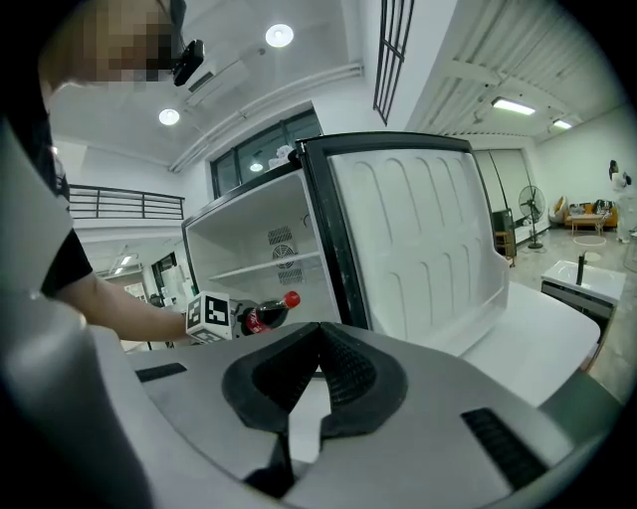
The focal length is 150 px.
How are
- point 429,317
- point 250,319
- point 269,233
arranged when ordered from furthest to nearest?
1. point 269,233
2. point 250,319
3. point 429,317

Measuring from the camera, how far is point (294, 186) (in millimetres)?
304

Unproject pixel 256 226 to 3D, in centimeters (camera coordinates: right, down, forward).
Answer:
(-21.9, -8.4, 49.2)

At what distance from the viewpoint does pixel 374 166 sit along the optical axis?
0.214m

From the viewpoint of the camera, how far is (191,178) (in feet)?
10.988

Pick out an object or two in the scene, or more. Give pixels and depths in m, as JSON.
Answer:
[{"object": "fridge door", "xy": [418, 239], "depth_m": 0.223}]

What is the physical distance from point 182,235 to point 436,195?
0.627m

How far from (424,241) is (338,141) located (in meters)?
0.212

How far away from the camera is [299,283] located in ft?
1.651

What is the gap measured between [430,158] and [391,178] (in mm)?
114

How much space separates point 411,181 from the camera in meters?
0.221

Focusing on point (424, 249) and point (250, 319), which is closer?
point (424, 249)

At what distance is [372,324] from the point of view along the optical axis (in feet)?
0.665

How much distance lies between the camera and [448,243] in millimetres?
230

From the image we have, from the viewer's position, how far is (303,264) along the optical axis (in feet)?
1.621

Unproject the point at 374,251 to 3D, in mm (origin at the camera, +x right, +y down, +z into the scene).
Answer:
(80, 1, 212)

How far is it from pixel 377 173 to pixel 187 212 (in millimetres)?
5191

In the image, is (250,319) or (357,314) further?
(250,319)
